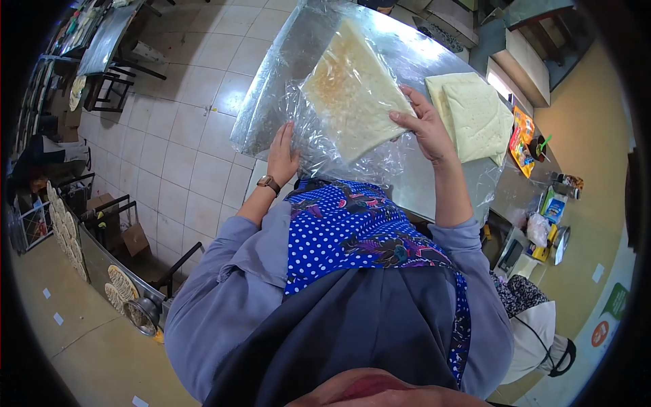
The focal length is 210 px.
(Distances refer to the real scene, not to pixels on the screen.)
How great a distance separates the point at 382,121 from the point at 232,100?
4.135 feet

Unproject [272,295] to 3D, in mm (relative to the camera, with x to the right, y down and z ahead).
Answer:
(-48, 88, 175)

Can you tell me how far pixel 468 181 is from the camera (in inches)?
24.01

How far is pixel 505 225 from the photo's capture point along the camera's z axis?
0.804 metres

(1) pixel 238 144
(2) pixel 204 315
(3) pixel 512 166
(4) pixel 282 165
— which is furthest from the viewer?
(3) pixel 512 166

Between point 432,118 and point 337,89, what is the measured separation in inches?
8.47

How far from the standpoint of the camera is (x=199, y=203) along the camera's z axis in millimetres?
1381

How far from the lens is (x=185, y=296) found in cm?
17.9

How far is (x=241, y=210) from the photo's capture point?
43.0 centimetres

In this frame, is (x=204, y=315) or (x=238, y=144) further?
(x=238, y=144)

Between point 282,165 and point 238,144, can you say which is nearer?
point 282,165

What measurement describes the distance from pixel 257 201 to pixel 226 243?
123mm

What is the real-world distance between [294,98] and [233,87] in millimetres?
1000

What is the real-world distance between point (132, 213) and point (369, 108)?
211.5cm

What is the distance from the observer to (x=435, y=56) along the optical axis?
0.497 m

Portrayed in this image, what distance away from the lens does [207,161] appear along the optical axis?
1273 mm

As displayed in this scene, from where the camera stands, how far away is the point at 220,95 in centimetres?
116.5

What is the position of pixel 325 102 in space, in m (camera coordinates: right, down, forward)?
(0.002, -0.231, 0.449)

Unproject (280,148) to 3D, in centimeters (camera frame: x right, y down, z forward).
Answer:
(-10.4, -12.3, 47.1)

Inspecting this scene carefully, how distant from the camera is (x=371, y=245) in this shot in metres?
0.208

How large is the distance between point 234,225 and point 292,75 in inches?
16.32

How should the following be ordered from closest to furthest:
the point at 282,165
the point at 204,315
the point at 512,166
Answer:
the point at 204,315
the point at 282,165
the point at 512,166
